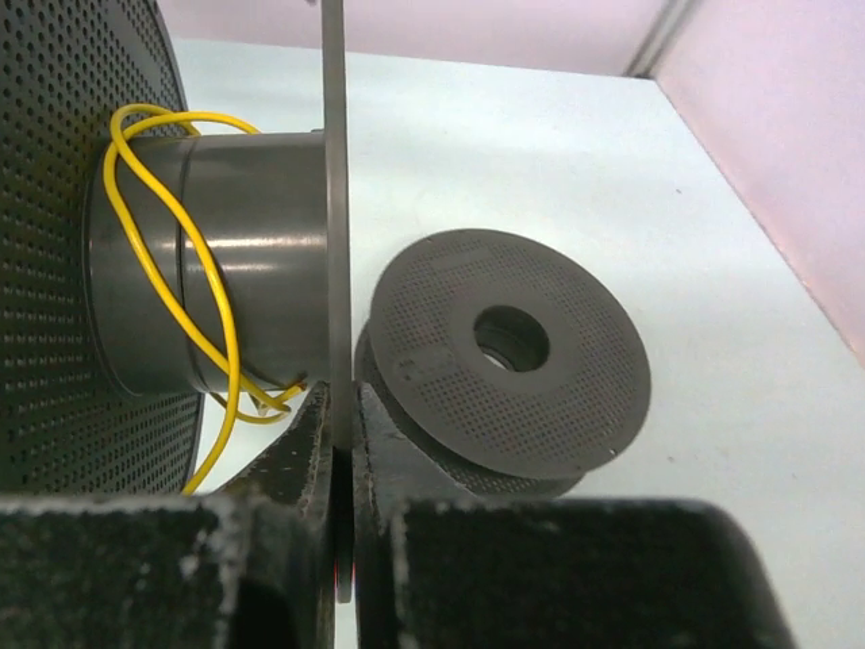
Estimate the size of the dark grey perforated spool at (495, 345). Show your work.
Real size ≈ 19.4 cm
Opposite edges: (382, 275), (635, 433)
Apparent size = √((635 - 382)² + (433 - 275)²) = 298 px
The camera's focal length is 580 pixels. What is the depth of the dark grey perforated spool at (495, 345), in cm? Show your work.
Depth = focal length · real size / apparent size = 580 · 19.4 / 298 = 37.8 cm
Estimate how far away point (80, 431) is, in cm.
14.8
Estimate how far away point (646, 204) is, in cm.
62.0
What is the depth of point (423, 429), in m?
0.350
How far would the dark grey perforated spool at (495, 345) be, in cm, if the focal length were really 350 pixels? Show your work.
Depth = focal length · real size / apparent size = 350 · 19.4 / 298 = 22.8 cm
